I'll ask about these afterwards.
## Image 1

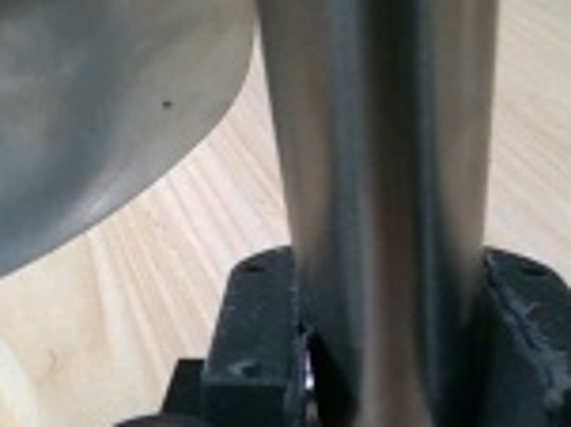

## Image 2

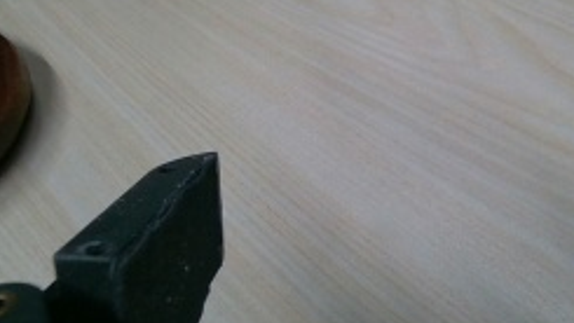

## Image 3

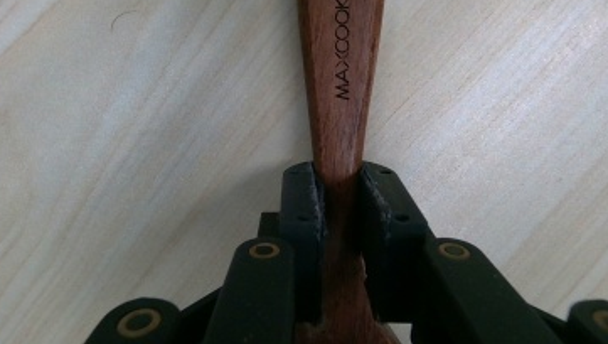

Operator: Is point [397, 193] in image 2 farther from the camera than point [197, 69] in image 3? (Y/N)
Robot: Y
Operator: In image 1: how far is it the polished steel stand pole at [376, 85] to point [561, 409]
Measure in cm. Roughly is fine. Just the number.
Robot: 3
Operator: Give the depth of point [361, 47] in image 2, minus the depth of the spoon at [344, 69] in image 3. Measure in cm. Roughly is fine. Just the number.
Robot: 10
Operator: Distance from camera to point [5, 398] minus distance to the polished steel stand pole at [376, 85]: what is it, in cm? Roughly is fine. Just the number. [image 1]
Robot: 16
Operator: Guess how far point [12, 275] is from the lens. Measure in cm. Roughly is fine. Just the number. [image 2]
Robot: 16
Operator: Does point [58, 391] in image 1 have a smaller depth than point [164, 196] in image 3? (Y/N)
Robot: N
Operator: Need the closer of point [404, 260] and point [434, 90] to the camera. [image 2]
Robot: point [404, 260]
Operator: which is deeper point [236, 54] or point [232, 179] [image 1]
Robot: point [232, 179]
